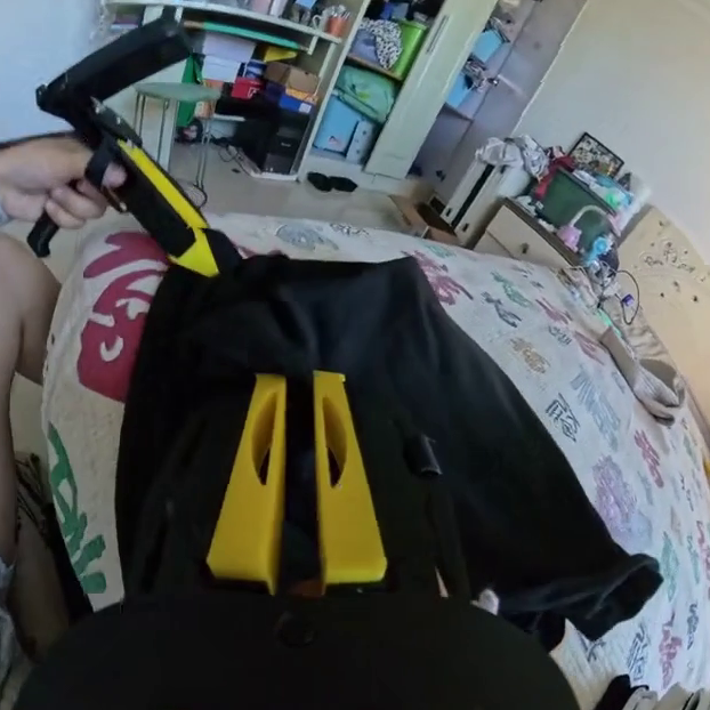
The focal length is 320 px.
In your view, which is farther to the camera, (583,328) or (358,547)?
(583,328)

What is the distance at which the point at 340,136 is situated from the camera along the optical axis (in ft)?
8.02

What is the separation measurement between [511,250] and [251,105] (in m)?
2.27

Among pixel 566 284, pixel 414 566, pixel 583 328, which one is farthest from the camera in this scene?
pixel 566 284

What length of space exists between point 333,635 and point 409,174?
3629 millimetres

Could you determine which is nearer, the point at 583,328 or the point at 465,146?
the point at 583,328

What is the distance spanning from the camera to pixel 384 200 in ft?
9.11

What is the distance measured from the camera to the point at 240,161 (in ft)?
7.16

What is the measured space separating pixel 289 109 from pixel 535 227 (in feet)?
6.08

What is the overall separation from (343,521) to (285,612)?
2.5 cm

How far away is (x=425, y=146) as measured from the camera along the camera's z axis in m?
2.89

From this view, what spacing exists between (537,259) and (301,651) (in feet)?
7.62

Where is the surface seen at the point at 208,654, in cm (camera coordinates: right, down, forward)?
(-2.1, 4.8, 3.3)

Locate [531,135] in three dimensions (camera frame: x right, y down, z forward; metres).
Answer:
(1.601, -1.907, 2.265)

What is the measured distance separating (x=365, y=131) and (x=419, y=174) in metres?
0.93

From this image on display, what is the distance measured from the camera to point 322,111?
2049mm

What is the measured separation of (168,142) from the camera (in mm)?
1662

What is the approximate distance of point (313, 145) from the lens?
244.0 cm

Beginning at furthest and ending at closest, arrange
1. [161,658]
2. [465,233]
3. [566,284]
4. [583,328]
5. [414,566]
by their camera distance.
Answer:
[465,233], [566,284], [583,328], [414,566], [161,658]

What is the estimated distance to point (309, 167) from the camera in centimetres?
239.6

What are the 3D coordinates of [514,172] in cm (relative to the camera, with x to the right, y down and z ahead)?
(116.9, -129.1, 198.9)

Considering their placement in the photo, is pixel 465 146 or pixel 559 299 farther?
pixel 465 146

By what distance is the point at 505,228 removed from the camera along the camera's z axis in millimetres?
2057
